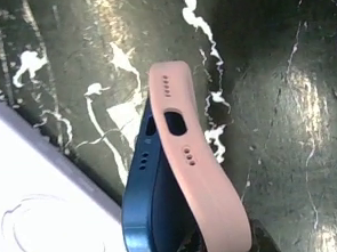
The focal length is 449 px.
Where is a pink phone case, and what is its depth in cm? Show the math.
Position in the image: (200, 168)
Edge pixels: (171, 170), (212, 154)
Size in the image = sqrt((212 - 171)^2 + (170 - 154)^2) = 44 px
Real size ≈ 1.2 cm
Distance = focal length * real size / size in the image = 449 * 1.2 / 44 = 12.2 cm
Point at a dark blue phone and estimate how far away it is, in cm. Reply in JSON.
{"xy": [150, 223], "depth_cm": 11.3}
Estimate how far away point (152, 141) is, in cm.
12.8
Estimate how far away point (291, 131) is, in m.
0.209
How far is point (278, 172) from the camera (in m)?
0.223
